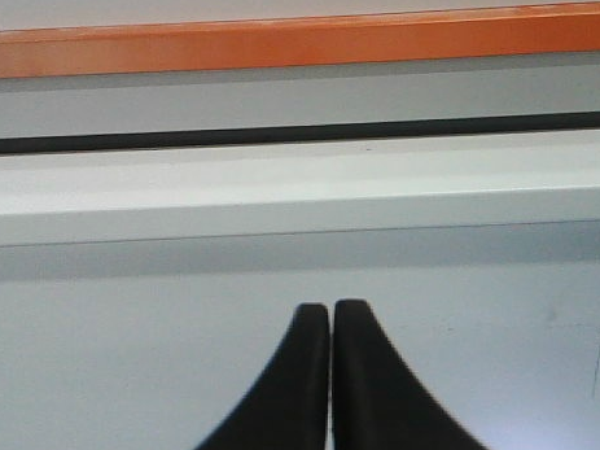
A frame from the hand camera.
I'd like the distance from the camera to the point at (135, 195).
Options: 33.4 cm | 21.6 cm
33.4 cm

Where along the depth axis is the point at (423, 61), counting from the camera?
Options: 34.4 cm | 252.0 cm | 129.8 cm | 66.8 cm
34.4 cm

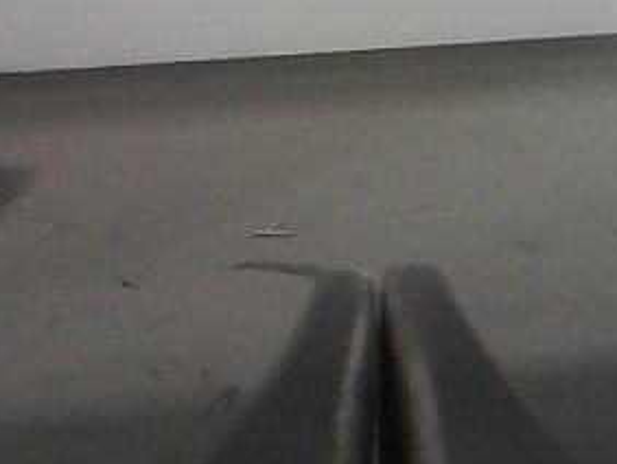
I'd like the distance from the camera to the point at (3, 268).
Options: 22.0 cm | 34.6 cm | 54.4 cm
54.4 cm

Where along the depth axis is the point at (141, 419), counting from the camera?
Options: 59.8 cm | 28.7 cm | 41.4 cm
41.4 cm

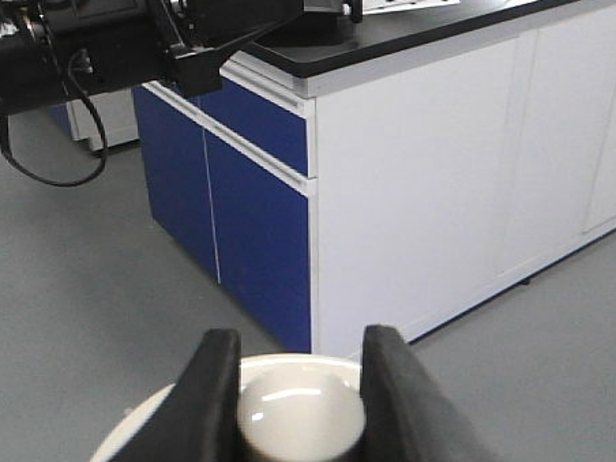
I'd like the distance from the camera to the point at (514, 316).
Options: 364.8 cm | 169.5 cm
169.5 cm

Where along the depth axis is the point at (331, 116), counting from the camera?
Options: 24.0 cm | 52.0 cm | 112.7 cm
112.7 cm

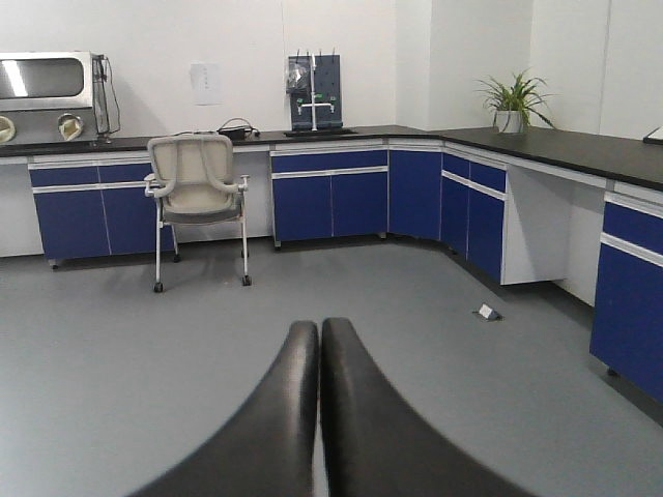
I'd like the distance from the camera to the point at (267, 310).
Options: 391.4 cm | 103.5 cm | 251.2 cm | 161.2 cm
251.2 cm

Where along the depth axis is the point at (234, 147), counting from the camera?
Options: 224.1 cm | 479.7 cm | 701.9 cm | 327.9 cm
327.9 cm

